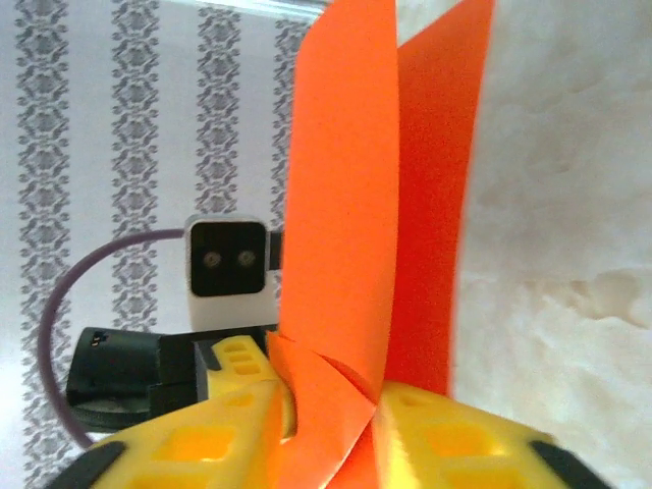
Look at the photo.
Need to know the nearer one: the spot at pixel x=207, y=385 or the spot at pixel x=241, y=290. The spot at pixel x=207, y=385.
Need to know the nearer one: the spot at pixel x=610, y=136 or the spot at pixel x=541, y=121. The spot at pixel x=610, y=136.
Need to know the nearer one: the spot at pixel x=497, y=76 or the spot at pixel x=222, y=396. The spot at pixel x=222, y=396.
